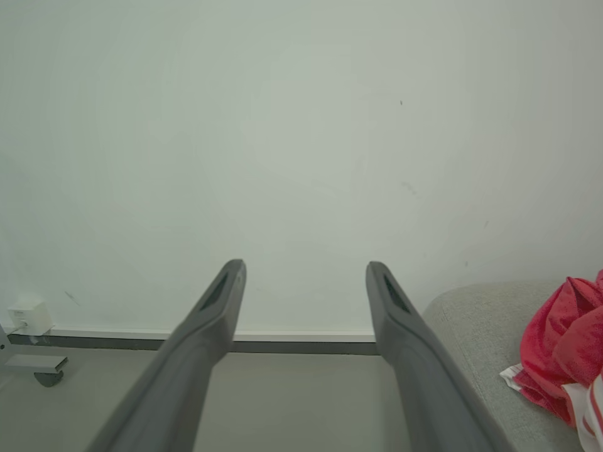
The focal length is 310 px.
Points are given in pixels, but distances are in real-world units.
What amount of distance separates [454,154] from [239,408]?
2.316 feet

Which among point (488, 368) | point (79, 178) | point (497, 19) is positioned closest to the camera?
point (488, 368)

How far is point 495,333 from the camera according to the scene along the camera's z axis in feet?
1.074

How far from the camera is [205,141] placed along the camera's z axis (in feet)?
2.133

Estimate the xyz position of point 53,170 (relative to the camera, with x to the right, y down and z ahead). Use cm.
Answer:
(-58.3, -13.0, 71.9)

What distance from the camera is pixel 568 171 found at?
56.7 cm

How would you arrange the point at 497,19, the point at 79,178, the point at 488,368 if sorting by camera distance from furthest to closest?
1. the point at 79,178
2. the point at 497,19
3. the point at 488,368

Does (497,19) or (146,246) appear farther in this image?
(146,246)

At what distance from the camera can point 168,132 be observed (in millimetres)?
655

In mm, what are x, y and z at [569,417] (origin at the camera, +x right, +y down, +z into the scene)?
(210, 150, 215)

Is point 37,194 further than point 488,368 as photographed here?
Yes

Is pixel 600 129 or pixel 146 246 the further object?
pixel 146 246

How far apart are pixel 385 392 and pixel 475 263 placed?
1.153ft

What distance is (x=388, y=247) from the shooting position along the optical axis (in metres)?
0.672

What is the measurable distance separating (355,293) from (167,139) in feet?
1.769

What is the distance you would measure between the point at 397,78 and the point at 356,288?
0.444 meters

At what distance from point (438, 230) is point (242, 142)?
17.72 inches

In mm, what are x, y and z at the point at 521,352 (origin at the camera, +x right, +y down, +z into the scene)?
(204, 118, 268)

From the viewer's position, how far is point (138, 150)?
67.6 cm

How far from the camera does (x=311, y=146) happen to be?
0.625m

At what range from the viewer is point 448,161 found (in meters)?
0.597

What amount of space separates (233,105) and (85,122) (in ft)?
1.104

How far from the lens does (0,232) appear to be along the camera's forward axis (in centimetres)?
80.0
